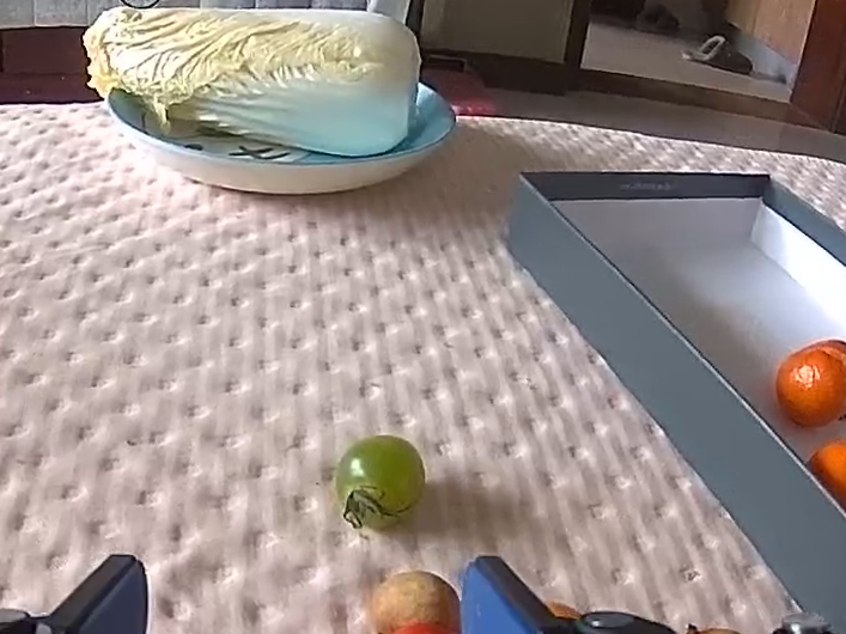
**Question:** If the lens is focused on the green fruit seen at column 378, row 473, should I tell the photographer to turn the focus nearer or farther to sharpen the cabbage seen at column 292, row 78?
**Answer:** farther

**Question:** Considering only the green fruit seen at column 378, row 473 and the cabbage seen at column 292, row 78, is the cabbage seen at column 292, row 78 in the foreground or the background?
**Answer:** the background

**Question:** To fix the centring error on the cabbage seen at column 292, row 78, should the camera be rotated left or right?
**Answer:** left

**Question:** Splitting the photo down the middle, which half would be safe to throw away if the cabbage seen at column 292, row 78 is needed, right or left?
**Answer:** right

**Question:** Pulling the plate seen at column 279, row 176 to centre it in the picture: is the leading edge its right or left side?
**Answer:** right

